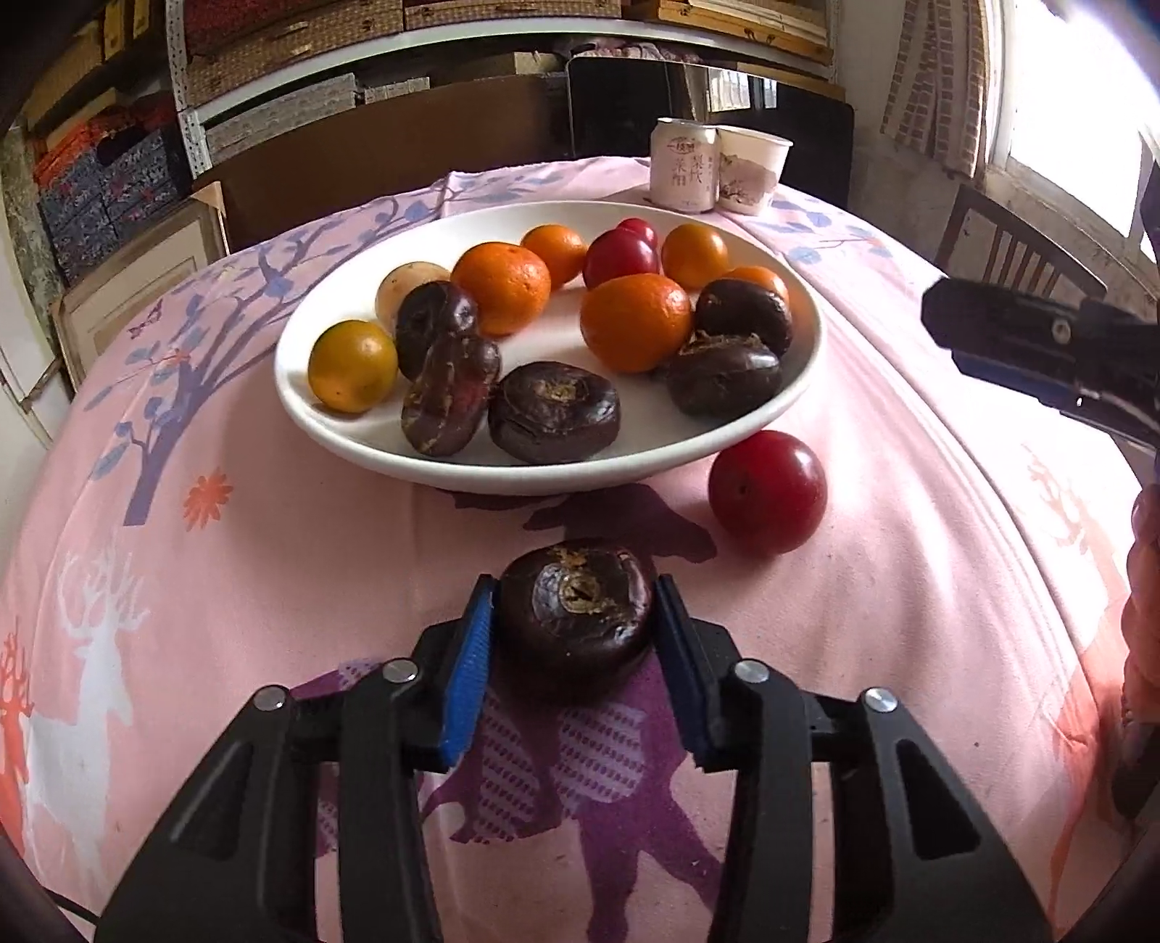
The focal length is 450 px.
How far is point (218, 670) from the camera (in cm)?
10.6
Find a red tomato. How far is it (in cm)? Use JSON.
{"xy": [767, 486], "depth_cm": 11.8}
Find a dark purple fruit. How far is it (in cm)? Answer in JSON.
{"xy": [549, 414], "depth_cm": 13.2}
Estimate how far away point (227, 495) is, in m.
0.152
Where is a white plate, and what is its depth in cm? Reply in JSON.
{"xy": [654, 453], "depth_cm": 11.1}
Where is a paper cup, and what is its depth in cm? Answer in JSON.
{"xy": [751, 158], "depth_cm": 30.2}
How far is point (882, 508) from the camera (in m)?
0.145
